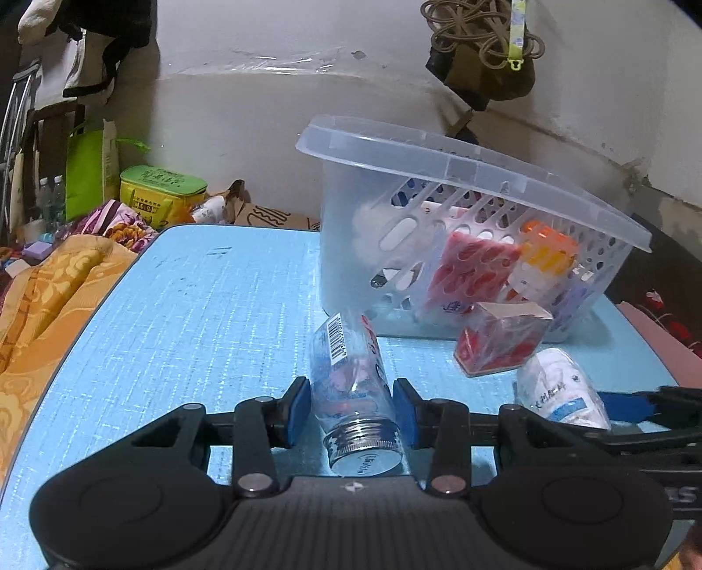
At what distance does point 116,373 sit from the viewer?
15.6 cm

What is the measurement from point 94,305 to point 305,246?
0.42 meters

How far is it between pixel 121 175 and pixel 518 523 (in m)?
1.09

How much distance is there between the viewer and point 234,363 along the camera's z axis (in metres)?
0.18

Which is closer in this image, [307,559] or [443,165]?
[307,559]

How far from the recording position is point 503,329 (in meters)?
0.18

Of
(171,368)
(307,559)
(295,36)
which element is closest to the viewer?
(307,559)

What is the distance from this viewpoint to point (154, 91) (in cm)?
70.8

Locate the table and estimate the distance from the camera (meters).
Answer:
(175,307), 0.213 meters

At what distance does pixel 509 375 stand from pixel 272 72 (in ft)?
3.09

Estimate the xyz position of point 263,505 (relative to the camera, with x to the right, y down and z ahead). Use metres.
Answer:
(-0.016, 0.037, 0.052)

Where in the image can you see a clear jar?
(351,376)

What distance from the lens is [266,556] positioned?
0.04m

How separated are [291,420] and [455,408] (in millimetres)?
54

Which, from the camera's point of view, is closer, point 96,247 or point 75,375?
point 75,375

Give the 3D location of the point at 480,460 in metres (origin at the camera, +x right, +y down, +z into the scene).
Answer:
(0.069, 0.080, 0.151)

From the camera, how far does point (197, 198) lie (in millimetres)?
846

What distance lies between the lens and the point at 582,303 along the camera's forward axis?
22.2cm

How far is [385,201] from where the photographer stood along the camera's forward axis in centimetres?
15.7
